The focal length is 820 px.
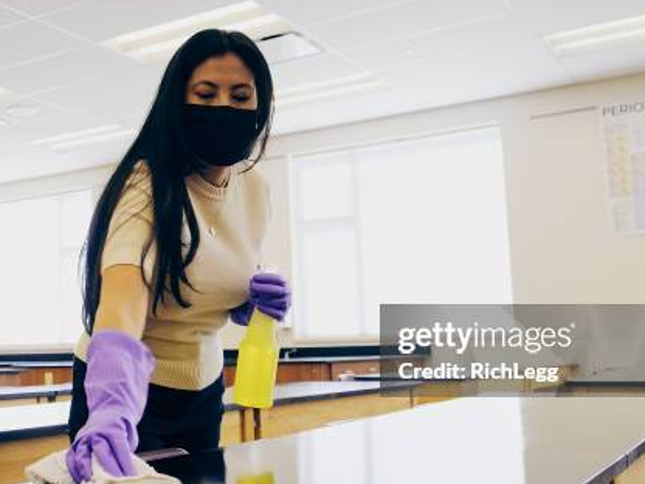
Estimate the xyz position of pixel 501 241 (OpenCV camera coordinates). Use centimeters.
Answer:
(136, -1, 626)

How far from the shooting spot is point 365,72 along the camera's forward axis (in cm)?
547

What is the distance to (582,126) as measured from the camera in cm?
592

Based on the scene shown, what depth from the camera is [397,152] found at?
22.1 ft

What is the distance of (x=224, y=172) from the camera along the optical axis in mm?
1305

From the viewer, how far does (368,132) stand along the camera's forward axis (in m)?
6.74

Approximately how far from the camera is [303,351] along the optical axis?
692 cm

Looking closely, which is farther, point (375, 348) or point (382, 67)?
point (375, 348)

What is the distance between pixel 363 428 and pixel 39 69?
4138 mm

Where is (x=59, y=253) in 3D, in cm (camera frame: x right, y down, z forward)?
(-276, 12, 850)

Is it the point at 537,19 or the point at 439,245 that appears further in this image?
the point at 439,245

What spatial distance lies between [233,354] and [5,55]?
10.2 feet

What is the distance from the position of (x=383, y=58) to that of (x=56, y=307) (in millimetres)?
4908

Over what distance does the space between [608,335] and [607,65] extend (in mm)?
1850

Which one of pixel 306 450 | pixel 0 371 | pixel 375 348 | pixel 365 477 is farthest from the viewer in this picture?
pixel 375 348

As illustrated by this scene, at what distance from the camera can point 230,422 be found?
9.31ft

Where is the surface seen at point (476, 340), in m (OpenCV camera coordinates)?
(1.18, 0.75, 6.28)

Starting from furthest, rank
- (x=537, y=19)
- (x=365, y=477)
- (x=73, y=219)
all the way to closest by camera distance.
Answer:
(x=73, y=219), (x=537, y=19), (x=365, y=477)

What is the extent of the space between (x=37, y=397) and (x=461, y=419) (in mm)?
2258

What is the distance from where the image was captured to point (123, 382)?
0.96m

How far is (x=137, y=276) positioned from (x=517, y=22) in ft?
13.3

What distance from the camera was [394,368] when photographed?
6.40m

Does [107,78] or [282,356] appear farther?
[282,356]
